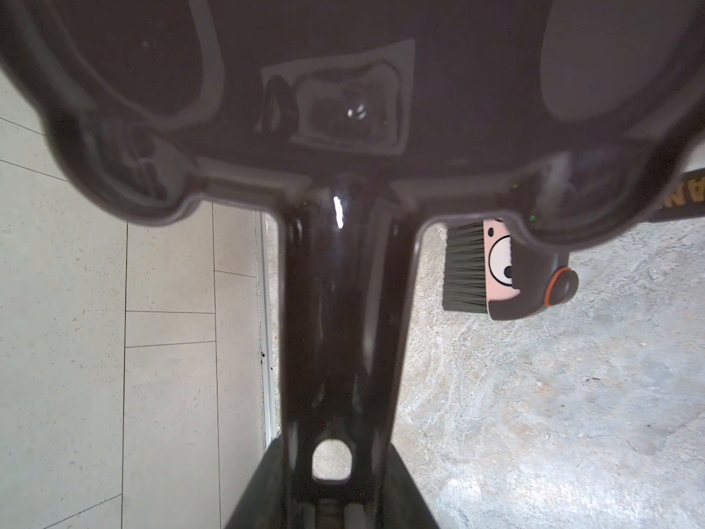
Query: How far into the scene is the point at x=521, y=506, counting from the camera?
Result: Roughly 28 centimeters
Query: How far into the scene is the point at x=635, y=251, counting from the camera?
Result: Roughly 28 centimeters
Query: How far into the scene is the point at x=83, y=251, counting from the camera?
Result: Roughly 29 centimeters
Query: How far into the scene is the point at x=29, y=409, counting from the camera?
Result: Roughly 23 centimeters
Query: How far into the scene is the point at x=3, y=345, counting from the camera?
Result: Roughly 22 centimeters
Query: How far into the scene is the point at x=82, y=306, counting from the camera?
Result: Roughly 28 centimeters
